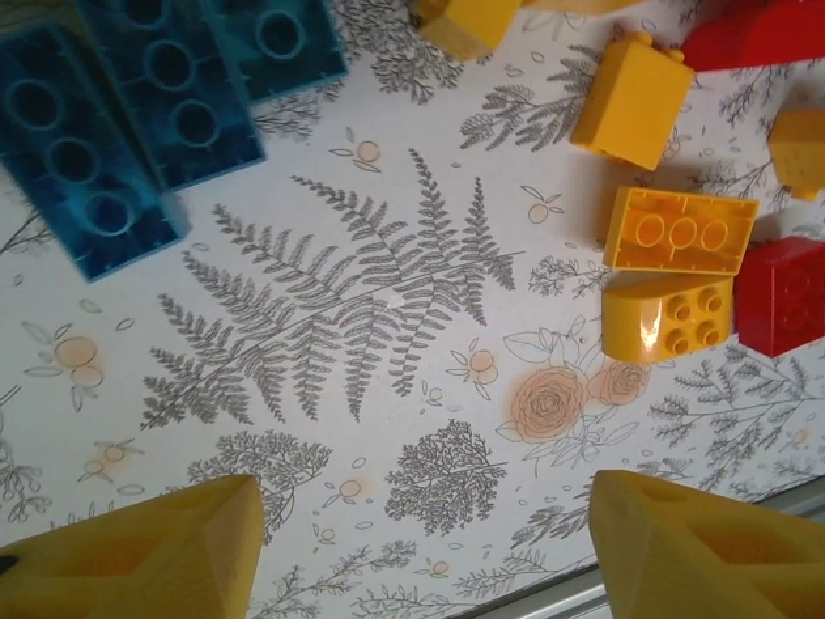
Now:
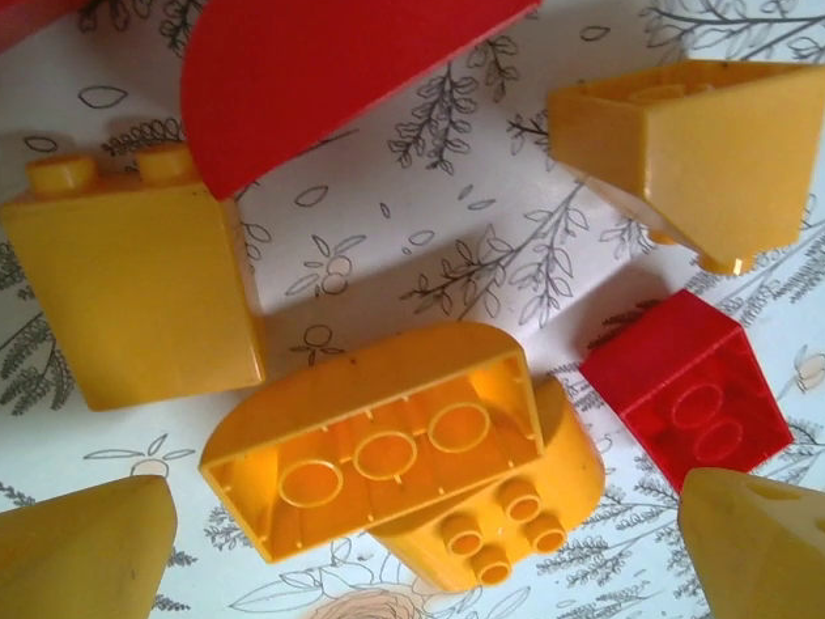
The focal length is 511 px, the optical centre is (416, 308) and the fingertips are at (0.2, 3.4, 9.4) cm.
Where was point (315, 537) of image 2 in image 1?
[637, 263]
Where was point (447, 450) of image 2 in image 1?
[704, 246]
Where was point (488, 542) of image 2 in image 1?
[684, 325]
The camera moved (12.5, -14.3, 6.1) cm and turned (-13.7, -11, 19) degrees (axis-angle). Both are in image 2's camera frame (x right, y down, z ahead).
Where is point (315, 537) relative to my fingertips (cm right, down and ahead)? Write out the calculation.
Same point in image 1: (637, 263)
Lens distortion: small
Corrected for the turn = (637, 263) rotated by (13.7, 11, -19) degrees = (731, 21)
Shift in y = 21 - 537 = -516 px
Pixels from centre = 21 - 308 = -287 px
Depth = (focal length × move down - pixels from centre × move ahead) / shift = (511 × (-14.3) - (-287) × 6.1) / (-516) = (-7307.3 - (-1750.7)) / (-516) = -5556.6 / (-516) = 10.8 cm
Right of the camera = (x - centre x) × depth / focal length = (315 - 416) × 10.8 / 511 = -2.1 cm
Down from the camera = (y - centre y) × depth / focal length = (537 - 308) × 10.8 / 511 = 4.8 cm
Offset = (right, down, depth) - fingertips = (-2.1, 4.8, 10.8) - (0.2, 3.4, 9.4) = (-2.3, 1.4, 1.4) cm
Between the fingers? no
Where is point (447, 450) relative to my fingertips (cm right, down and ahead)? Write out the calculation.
Same point in image 1: (704, 246)
Lens distortion: small
Corrected for the turn = (704, 246) rotated by (13.7, 11, -19) degrees = (816, -37)
Shift in y = -37 - 450 = -487 px
Pixels from centre = -37 - 308 = -345 px
Depth = (focal length × move down - pixels from centre × move ahead) / shift = (511 × (-14.3) - (-345) × 6.1) / (-487) = (-7307.3 - (-2104.5)) / (-487) = -5202.8 / (-487) = 10.7 cm
Right of the camera = (x - centre x) × depth / focal length = (447 - 416) × 10.7 / 511 = 0.6 cm
Down from the camera = (y - centre y) × depth / focal length = (450 - 308) × 10.7 / 511 = 3.0 cm
Offset = (right, down, depth) - fingertips = (0.6, 3.0, 10.7) - (0.2, 3.4, 9.4) = (0.4, -0.4, 1.3) cm
Between the fingers? maybe
